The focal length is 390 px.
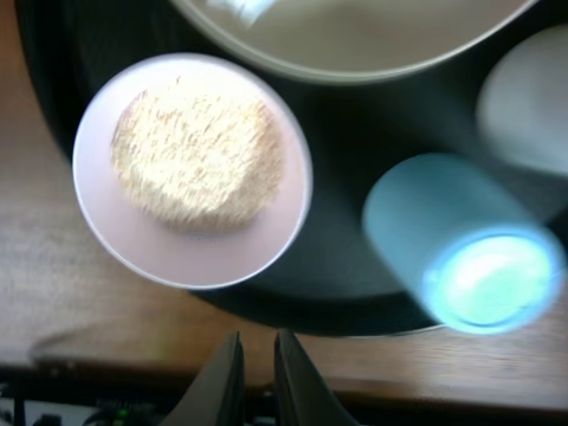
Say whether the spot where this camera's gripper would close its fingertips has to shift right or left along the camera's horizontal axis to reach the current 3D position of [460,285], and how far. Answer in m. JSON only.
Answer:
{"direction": "right", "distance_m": 0.082}

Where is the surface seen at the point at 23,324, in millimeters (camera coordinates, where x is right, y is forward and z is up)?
(-202, 283, -86)

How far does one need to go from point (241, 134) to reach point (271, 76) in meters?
0.04

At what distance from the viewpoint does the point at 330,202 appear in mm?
246

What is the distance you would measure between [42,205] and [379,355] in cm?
26.1

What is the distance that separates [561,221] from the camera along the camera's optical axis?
0.813ft

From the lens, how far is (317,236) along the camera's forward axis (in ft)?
0.83

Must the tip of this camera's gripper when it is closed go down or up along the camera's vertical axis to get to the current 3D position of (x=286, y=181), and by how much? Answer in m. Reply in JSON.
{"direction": "up", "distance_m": 0.052}

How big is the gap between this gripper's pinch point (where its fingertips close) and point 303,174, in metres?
0.13

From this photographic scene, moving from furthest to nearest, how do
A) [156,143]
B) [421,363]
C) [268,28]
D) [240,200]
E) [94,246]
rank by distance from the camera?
1. [421,363]
2. [94,246]
3. [240,200]
4. [156,143]
5. [268,28]

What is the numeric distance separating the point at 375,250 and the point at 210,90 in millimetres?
144

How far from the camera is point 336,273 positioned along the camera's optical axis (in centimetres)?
26.4

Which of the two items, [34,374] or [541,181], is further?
[34,374]

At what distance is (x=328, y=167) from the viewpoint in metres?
0.24

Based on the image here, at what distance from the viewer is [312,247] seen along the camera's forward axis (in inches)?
10.13

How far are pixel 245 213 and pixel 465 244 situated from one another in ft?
0.41

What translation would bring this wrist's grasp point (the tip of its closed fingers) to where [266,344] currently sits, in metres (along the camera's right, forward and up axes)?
(-0.007, 0.187, -0.063)

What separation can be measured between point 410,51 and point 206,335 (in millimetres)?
227

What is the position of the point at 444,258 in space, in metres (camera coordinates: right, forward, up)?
(0.068, 0.166, -0.019)

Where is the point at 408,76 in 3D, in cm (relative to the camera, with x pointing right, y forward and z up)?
(7.0, 22.0, 7.7)

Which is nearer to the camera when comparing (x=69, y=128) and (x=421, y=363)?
(x=69, y=128)

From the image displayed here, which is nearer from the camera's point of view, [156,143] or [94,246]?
[156,143]

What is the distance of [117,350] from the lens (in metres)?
0.29

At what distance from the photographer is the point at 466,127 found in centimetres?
22.9

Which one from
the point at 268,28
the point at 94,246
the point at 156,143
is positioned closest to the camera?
the point at 268,28

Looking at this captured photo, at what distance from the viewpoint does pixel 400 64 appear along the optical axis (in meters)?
0.17

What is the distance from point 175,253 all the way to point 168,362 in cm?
11.5
